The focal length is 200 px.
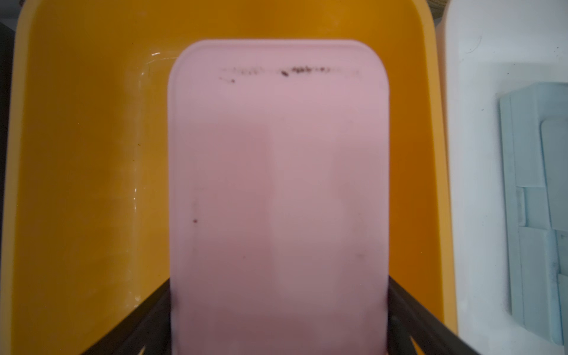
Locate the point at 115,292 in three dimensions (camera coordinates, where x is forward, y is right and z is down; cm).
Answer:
(16.8, -14.1, 9.5)

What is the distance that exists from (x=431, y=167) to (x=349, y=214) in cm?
7.8

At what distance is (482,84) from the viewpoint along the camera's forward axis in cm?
17.8

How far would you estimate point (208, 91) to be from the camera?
0.073m

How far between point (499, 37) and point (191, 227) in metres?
0.279

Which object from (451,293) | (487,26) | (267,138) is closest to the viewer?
(267,138)

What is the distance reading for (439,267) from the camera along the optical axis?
0.373 ft

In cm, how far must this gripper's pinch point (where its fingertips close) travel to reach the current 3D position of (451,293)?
9.7

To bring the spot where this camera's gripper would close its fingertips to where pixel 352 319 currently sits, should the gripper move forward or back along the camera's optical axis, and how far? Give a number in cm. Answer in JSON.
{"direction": "back", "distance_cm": 1.8}

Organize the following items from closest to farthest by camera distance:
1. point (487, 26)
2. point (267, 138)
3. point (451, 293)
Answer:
point (267, 138), point (451, 293), point (487, 26)

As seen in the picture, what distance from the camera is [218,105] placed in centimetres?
7.3

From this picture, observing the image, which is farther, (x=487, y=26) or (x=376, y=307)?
(x=487, y=26)

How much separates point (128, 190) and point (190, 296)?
141 millimetres

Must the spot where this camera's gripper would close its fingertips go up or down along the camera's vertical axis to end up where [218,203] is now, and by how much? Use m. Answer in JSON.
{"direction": "up", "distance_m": 0.040}

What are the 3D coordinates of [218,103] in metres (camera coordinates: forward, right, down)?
(0.073, -0.023, -0.024)

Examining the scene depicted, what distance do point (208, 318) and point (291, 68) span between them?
0.305ft

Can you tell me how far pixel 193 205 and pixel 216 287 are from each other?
3.1cm

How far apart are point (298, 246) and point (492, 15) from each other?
22.9 cm

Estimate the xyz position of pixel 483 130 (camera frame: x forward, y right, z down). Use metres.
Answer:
(0.178, 0.181, -0.036)

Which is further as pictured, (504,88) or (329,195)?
(504,88)

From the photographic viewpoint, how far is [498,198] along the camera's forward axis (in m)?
0.178

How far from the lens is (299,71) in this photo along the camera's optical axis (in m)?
0.072

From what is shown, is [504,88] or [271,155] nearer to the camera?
[271,155]

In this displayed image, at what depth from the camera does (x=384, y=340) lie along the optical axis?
0.078 meters

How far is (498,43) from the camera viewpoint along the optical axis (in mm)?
176

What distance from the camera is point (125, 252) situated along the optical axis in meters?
0.172

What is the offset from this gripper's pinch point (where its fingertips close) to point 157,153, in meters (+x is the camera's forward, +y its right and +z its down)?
(0.079, -0.109, -0.067)
